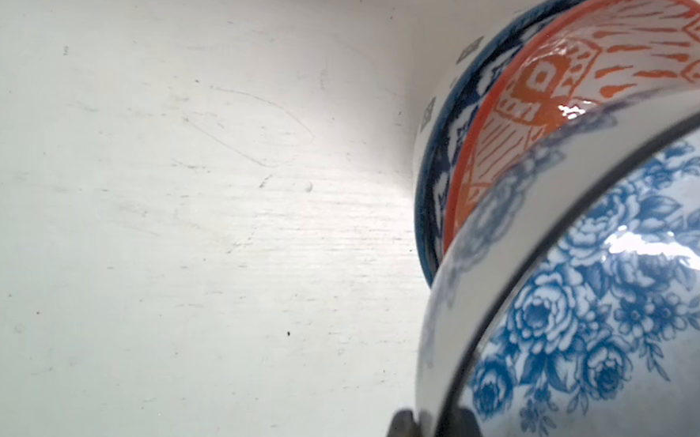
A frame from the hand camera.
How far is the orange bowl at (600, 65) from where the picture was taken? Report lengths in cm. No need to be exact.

12 cm

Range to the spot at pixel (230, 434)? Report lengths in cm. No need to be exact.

24 cm

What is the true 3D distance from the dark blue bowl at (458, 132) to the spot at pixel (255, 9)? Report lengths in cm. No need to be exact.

8 cm

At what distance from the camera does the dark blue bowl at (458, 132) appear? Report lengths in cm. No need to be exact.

13 cm

